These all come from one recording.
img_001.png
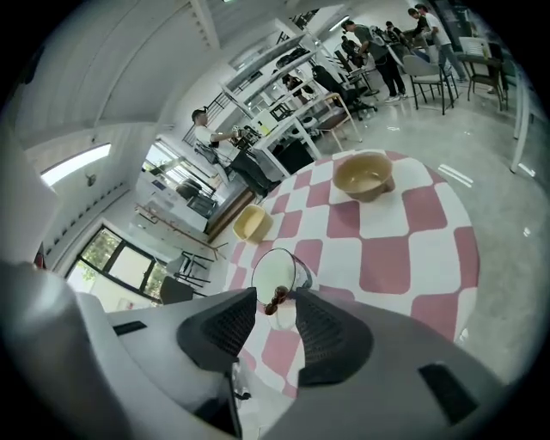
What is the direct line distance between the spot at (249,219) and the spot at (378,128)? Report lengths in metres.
1.96 metres.
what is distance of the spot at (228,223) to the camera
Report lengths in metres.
2.67 metres.
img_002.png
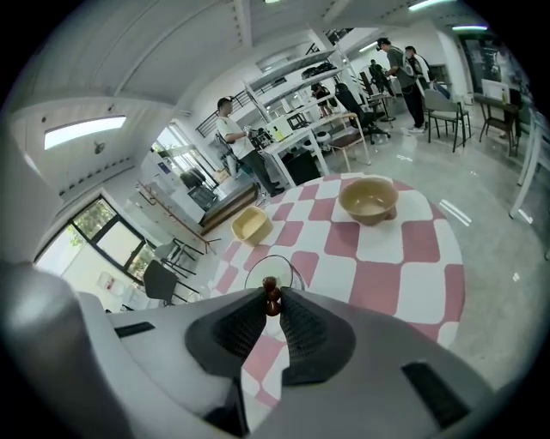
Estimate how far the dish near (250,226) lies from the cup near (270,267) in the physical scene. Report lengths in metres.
0.30 metres.
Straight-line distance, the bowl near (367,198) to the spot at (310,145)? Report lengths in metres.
2.28 metres.
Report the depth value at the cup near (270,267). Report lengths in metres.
0.18 metres.
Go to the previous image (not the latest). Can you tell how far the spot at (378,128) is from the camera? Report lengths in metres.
1.18 metres.
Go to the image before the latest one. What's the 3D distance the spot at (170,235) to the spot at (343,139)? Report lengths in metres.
3.46 metres.
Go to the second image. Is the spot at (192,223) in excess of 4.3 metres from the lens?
No.
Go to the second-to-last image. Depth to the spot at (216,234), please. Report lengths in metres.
2.77 metres.
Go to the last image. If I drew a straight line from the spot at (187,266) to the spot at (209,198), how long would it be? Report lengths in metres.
2.10 metres.
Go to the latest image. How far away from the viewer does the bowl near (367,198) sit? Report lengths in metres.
0.24 metres.
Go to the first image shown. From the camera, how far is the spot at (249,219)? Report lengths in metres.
0.48 metres.
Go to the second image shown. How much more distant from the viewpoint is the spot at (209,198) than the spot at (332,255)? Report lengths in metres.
3.34 metres.
